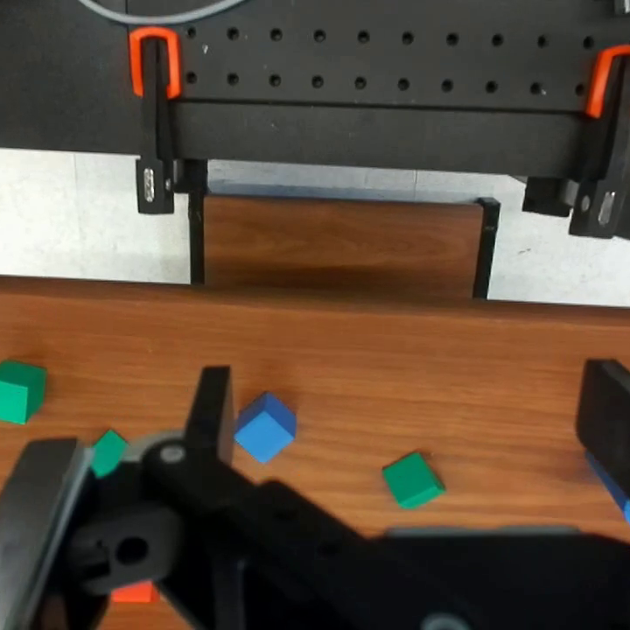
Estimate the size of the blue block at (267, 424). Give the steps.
Physical size ~ 3.8 cm
Edges: (244, 448), (285, 407)
Size in pixels = sqrt((285 - 244)**2 + (448 - 407)**2) = 58 px
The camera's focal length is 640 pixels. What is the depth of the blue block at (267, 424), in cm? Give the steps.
Depth = focal length * physical size / size in pixels = 640 * 3.8 / 58 = 41.9 cm
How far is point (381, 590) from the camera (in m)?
0.077
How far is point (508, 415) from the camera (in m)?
0.433
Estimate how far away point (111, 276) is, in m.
1.254
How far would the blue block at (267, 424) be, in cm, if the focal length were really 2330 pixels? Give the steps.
Depth = focal length * physical size / size in pixels = 2330 * 3.8 / 58 = 152.7 cm
